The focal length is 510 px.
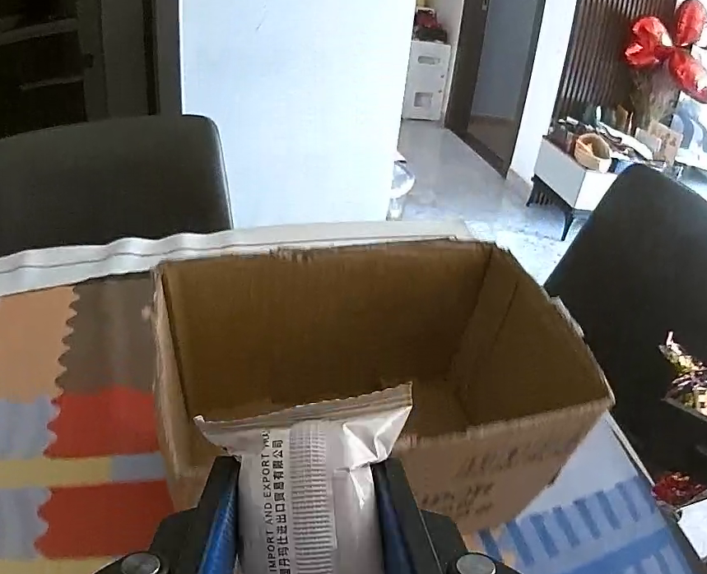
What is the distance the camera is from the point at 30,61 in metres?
2.45

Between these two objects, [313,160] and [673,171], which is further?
[673,171]

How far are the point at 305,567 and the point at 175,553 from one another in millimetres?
26

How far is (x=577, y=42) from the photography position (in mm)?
2104

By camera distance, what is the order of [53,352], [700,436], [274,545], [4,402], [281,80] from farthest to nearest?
[281,80]
[53,352]
[4,402]
[700,436]
[274,545]

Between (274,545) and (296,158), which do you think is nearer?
(274,545)

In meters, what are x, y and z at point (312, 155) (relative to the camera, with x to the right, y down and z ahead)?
(-0.111, -0.373, 1.398)

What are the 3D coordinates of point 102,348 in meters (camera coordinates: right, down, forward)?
(-0.235, 0.054, 0.432)

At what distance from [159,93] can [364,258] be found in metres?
1.09

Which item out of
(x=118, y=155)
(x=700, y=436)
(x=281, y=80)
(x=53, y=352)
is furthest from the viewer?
(x=281, y=80)

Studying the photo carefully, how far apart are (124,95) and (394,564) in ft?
5.01

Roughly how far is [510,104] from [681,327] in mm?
2904

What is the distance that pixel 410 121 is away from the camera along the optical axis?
3540mm

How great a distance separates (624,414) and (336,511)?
0.80 m

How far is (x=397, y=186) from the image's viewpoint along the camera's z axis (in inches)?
78.13

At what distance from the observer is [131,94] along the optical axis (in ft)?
4.25

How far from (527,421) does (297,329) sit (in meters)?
0.17

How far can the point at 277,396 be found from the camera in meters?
0.39

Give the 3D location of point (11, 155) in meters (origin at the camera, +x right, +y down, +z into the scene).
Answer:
(-0.483, -0.207, 0.591)

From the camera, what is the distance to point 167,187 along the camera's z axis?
26.45 inches

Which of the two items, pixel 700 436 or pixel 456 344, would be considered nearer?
pixel 700 436

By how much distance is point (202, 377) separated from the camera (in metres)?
0.35

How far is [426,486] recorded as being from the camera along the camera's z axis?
0.24 m
